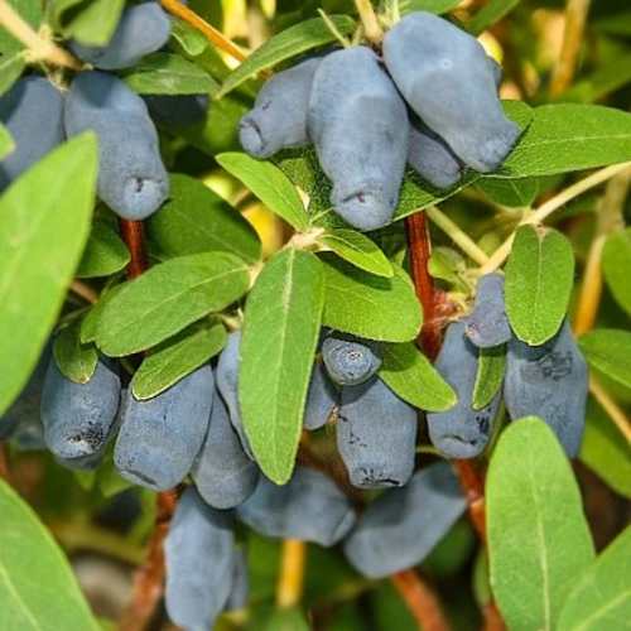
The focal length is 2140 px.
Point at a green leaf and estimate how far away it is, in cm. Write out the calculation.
Location: (279, 356)
Edges: (269, 477), (289, 247)
Size in the image = √((289 - 269)² + (477 - 247)²) = 231 px
True size ≈ 2.9 cm
Distance = focal length × true size / size in the image = 2140 × 2.9 / 231 = 26.9 cm
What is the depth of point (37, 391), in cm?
29.5
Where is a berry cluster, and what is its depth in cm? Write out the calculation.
Location: (388, 115)
Edges: (241, 140), (496, 97)
Size in the image = √((496 - 241)² + (140 - 97)²) = 259 px
True size ≈ 3.1 cm
Distance = focal length × true size / size in the image = 2140 × 3.1 / 259 = 25.6 cm
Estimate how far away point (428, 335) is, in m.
0.299
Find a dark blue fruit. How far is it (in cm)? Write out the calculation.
Location: (359, 135)
Edges: (346, 48), (372, 229)
Size in the image = √((372 - 346)² + (229 - 48)²) = 183 px
True size ≈ 2.2 cm
Distance = focal length × true size / size in the image = 2140 × 2.2 / 183 = 25.7 cm
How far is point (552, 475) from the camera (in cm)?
27.0
